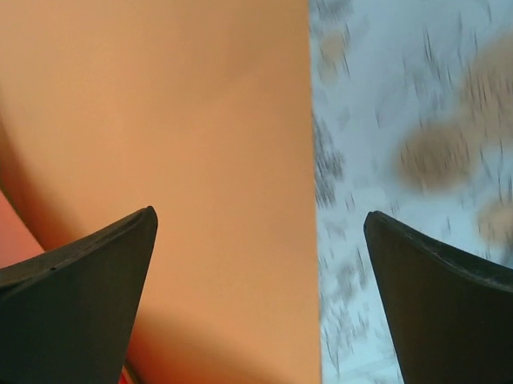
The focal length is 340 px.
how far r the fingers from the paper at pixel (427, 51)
3.9 inches
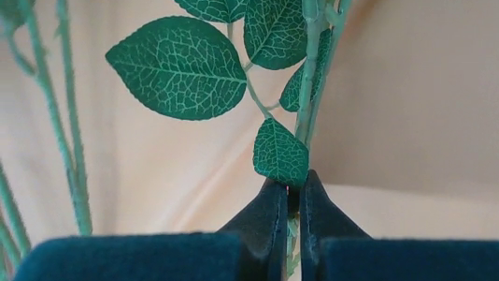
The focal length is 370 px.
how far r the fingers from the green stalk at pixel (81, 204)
5.2 inches
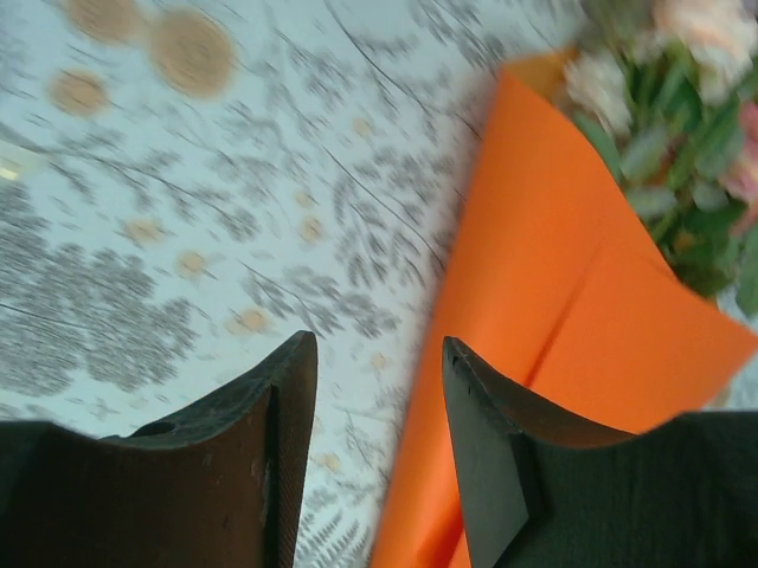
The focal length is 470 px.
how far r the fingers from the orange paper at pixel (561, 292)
7.5 inches
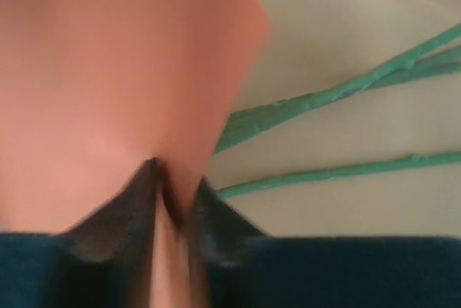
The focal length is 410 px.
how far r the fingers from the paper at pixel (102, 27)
2.8 inches
